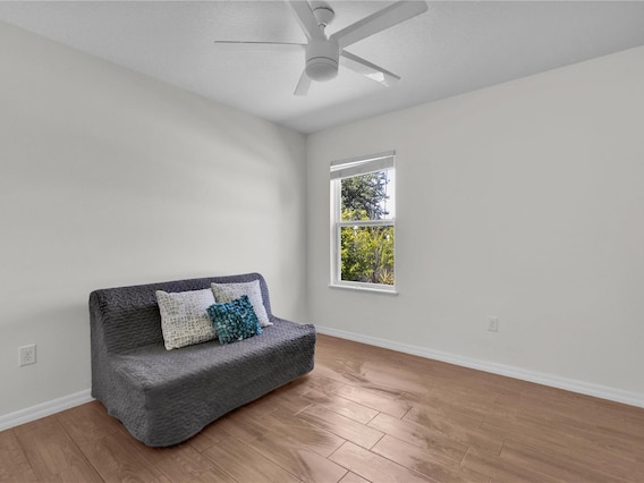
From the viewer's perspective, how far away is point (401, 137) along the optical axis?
3392 mm

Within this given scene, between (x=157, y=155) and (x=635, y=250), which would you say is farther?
(x=157, y=155)

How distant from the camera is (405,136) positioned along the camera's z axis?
11.0 ft

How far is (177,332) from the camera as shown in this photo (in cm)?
243

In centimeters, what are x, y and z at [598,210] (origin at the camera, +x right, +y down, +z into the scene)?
(202, -23, 236)

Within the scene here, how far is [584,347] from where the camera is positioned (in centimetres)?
243

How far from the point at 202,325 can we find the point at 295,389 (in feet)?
2.82

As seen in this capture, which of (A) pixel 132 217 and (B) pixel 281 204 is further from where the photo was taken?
(B) pixel 281 204

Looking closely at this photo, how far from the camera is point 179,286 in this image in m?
2.79

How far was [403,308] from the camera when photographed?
11.2 ft

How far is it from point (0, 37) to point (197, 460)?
2.77 metres

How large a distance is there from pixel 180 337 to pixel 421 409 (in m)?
1.75

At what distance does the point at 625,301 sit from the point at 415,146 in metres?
2.09

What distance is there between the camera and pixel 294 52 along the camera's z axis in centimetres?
234

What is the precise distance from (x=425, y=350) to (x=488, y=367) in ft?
1.88

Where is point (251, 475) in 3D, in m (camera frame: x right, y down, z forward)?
(-0.35, 1.15, 1.67)

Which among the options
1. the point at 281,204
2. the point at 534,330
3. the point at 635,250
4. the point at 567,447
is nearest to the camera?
the point at 567,447

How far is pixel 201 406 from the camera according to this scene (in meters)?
2.02

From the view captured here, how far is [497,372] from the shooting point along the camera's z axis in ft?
9.21

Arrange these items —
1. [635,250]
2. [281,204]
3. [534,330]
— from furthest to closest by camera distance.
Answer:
[281,204], [534,330], [635,250]

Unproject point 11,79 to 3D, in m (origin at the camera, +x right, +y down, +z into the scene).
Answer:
(-1.95, -1.02, 2.20)

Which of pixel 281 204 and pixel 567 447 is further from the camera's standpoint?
pixel 281 204

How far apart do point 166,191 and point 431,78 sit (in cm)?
243
